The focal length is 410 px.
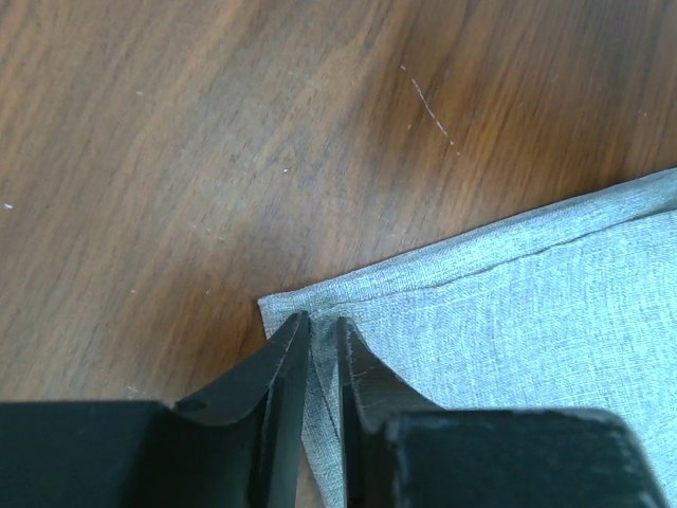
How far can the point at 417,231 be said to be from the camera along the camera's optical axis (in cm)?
17.2

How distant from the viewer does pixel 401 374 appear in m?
0.166

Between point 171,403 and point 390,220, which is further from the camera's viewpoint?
point 390,220

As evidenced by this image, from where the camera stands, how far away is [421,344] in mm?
168

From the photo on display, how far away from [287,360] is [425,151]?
0.112 meters

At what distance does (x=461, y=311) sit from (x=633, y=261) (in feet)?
0.264

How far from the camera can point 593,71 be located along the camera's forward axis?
0.639 feet

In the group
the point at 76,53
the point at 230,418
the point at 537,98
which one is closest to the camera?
the point at 230,418

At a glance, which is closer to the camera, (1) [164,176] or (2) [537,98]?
(1) [164,176]

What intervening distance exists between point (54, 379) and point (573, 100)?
243 mm

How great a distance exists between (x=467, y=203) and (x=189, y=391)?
0.134 metres

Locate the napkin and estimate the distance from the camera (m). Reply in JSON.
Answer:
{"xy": [508, 318], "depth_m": 0.175}

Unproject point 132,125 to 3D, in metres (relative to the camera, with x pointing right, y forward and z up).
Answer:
(-0.076, 0.146, 0.047)

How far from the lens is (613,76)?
7.78 inches

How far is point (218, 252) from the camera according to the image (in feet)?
0.503

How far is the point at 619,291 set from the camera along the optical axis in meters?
0.179

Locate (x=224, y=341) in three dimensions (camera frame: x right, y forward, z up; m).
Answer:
(-0.045, 0.154, -0.031)

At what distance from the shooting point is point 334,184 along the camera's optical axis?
0.164 metres
